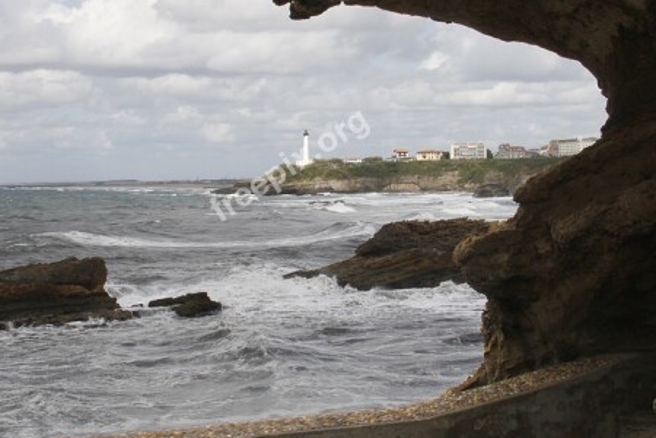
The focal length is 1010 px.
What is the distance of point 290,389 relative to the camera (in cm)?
1746

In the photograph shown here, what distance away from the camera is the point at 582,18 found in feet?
38.9

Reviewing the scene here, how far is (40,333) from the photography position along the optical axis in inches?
947

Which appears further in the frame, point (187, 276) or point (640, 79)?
point (187, 276)

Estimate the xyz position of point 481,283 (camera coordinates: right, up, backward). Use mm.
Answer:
(1927, -813, -12598)

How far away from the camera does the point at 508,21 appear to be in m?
12.7

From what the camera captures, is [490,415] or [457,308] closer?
[490,415]

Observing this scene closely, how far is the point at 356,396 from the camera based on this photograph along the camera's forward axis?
661 inches

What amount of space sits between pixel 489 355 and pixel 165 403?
586 cm

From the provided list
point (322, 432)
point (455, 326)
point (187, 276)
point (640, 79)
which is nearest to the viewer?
point (322, 432)

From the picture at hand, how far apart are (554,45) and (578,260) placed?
10.1 ft

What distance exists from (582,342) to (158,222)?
213 ft

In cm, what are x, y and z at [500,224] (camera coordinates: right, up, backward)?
(215, -6, -1255)

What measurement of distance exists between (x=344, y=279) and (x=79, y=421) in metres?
16.5

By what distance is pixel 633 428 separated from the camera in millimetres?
10451

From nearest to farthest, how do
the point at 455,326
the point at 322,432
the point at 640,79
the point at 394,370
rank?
1. the point at 322,432
2. the point at 640,79
3. the point at 394,370
4. the point at 455,326

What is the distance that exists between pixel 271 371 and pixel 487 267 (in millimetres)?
7510

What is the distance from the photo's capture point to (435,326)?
24.2m

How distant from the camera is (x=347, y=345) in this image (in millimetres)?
21910

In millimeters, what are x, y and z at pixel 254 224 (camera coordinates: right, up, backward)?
(-5199, -364, -71062)

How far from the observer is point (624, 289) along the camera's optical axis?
458 inches

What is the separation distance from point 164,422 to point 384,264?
1680cm

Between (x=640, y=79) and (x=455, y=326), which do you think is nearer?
(x=640, y=79)
